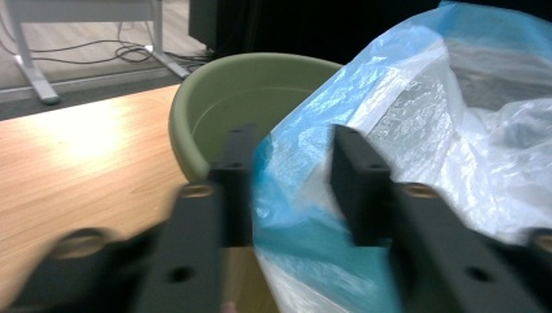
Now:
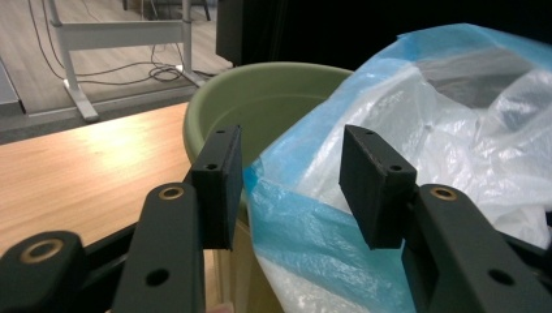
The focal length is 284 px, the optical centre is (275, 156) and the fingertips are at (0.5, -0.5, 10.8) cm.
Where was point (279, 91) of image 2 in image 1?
[266, 84]
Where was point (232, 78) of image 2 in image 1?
[219, 69]
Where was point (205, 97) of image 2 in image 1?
[192, 88]
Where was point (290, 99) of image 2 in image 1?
[278, 92]
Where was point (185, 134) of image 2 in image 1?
[171, 128]
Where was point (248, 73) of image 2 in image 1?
[235, 64]
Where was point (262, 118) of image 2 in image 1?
[248, 110]
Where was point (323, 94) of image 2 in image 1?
[311, 88]
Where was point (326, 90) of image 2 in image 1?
[314, 84]
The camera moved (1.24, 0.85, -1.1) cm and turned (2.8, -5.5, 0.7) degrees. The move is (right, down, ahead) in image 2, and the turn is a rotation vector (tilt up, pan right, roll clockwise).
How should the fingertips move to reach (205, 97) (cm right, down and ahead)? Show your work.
Same point in image 1: (192, 88)
Lens distortion: small
Corrected for the turn = (192, 88) rotated by (-2.8, 5.5, -0.7) degrees = (221, 105)
Shift in x = 221 - 205 = 16 px
Pixels from centre = 221 - 275 = -54 px
Depth = (focal length · move right - pixels from centre · move ahead) / shift = (284 · 1.24 - (-54) · (-1.1)) / 16 = (352.16 - 59.4) / 16 = 292.76 / 16 = 18.3 cm
Right of the camera = (x - centre x) · depth / focal length = (205 - 275) · 18.3 / 284 = -4.5 cm
Down from the camera = (y - centre y) · depth / focal length = (97 - 156) · 18.3 / 284 = -3.8 cm
From the fingertips = (right, down, depth) - fingertips = (-4.5, -3.8, 18.3) - (0.5, -0.5, 10.8) = (-5.0, -3.3, 7.5) cm
Between the fingers? no
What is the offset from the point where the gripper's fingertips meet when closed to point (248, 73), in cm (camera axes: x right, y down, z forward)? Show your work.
Same point in image 1: (235, 64)
Lens distortion: small
Corrected for the turn = (235, 64) rotated by (-2.8, 5.5, -0.7) degrees = (262, 80)
Shift in x = 262 - 248 = 14 px
Pixels from centre = 262 - 275 = -13 px
Depth = (focal length · move right - pixels from centre · move ahead) / shift = (284 · 1.24 - (-13) · (-1.1)) / 14 = (352.16 - 14.3) / 14 = 337.86 / 14 = 24.1 cm
Right of the camera = (x - centre x) · depth / focal length = (248 - 275) · 24.1 / 284 = -2.3 cm
Down from the camera = (y - centre y) · depth / focal length = (73 - 156) · 24.1 / 284 = -7.0 cm
From the fingertips = (right, down, depth) - fingertips = (-2.3, -7.0, 24.1) - (0.5, -0.5, 10.8) = (-2.8, -6.5, 13.3) cm
Between the fingers? no
